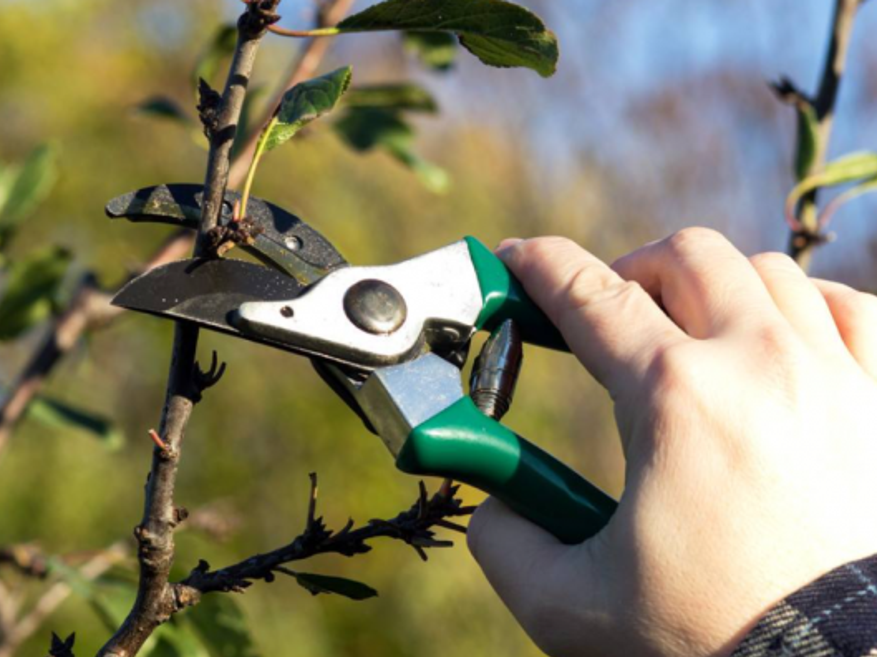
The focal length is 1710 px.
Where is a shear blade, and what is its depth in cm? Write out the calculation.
Pixel: (221, 302)
Edge pixels: (148, 272), (363, 369)
Span in the image = sqrt((363 - 148)^2 + (369 - 272)^2) = 236 px
Real span ≈ 6.5 cm
Distance = focal length * real span / span in the image = 1710 * 6.5 / 236 = 47.1 cm
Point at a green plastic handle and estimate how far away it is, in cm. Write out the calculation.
Pixel: (506, 472)
Edge pixels: (418, 427), (607, 521)
Span in the image = sqrt((607 - 418)^2 + (521 - 427)^2) = 211 px
Real span ≈ 6.0 cm
Distance = focal length * real span / span in the image = 1710 * 6.0 / 211 = 48.6 cm
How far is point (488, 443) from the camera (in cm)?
48.7
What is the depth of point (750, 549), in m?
0.445
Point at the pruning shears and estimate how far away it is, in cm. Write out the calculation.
Pixel: (385, 344)
Edge pixels: (126, 194), (614, 503)
Span in the image = sqrt((614 - 126)^2 + (503 - 194)^2) = 578 px
Real span ≈ 17.0 cm
Distance = focal length * real span / span in the image = 1710 * 17.0 / 578 = 50.3 cm
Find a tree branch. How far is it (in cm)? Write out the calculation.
Pixel: (332, 541)
Edge pixels: (173, 588), (471, 508)
Span in the image = sqrt((471 - 173)^2 + (588 - 508)^2) = 309 px
Real span ≈ 8.4 cm
Distance = focal length * real span / span in the image = 1710 * 8.4 / 309 = 46.5 cm
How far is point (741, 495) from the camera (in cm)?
44.8
